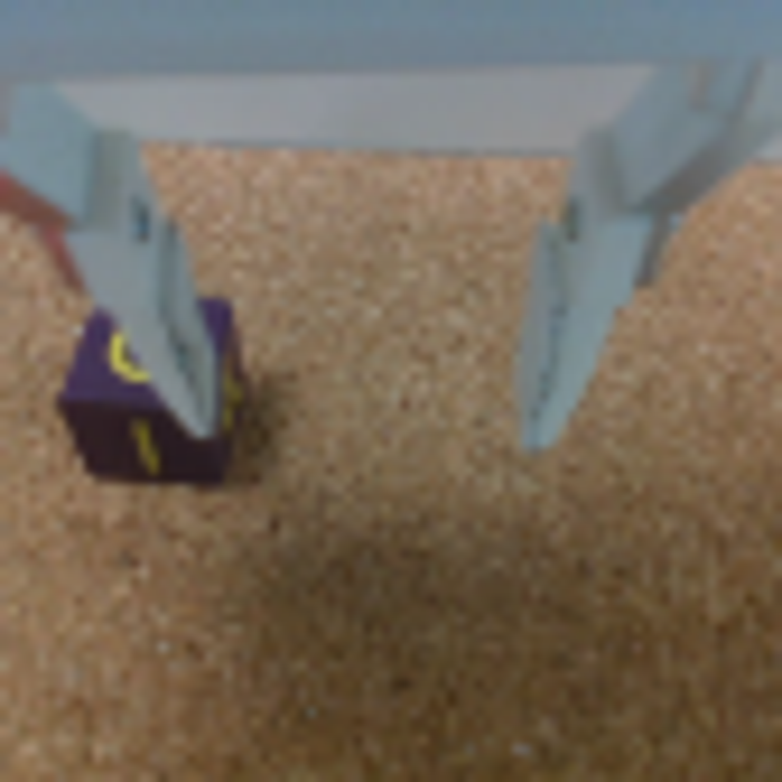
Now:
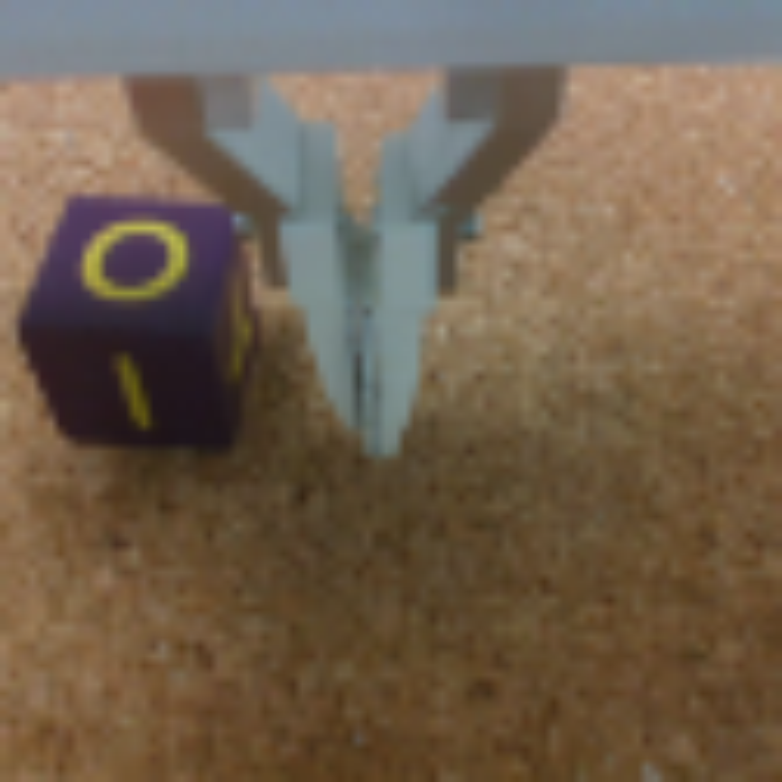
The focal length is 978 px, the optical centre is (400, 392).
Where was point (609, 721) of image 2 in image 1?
[494, 708]
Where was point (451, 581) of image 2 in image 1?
[385, 599]
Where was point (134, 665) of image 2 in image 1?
[142, 657]
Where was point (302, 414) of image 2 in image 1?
[276, 459]
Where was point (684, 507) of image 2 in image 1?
[569, 545]
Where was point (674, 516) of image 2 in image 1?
[561, 552]
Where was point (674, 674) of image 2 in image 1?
[546, 675]
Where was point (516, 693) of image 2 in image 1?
[427, 686]
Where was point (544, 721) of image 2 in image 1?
[446, 707]
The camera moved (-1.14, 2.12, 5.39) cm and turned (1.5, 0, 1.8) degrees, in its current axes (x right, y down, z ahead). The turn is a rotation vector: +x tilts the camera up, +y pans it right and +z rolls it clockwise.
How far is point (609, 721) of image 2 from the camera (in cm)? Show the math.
Match in image 1: (494, 708)
Lens distortion: small
Corrected for the turn = (494, 708) rotated by (-1.5, 0, -1.8) degrees = (505, 733)
Parallax in x = 505 − 609 = -104 px
Pixels from centre = 505 − 400 = 105 px
Depth = (focal length × move right − pixels from centre × move ahead) / parallax = (978 × (-1.14) − 105 × 5.39) / (-104) = (-1114.92 − 565.95) / (-104) = -1680.87 / (-104) = 16.2 cm
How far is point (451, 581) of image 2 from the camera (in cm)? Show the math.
Match in image 1: (385, 599)
Lens distortion: small
Corrected for the turn = (385, 599) rotated by (-1.5, 0, -1.8) degrees = (392, 626)
Parallax in x = 392 − 451 = -59 px
Pixels from centre = 392 − 400 = -8 px
Depth = (focal length × move right − pixels from centre × move ahead) / parallax = (978 × (-1.14) − (-8) × 5.39) / (-59) = (-1114.92 − (-43.12)) / (-59) = -1071.8 / (-59) = 18.2 cm
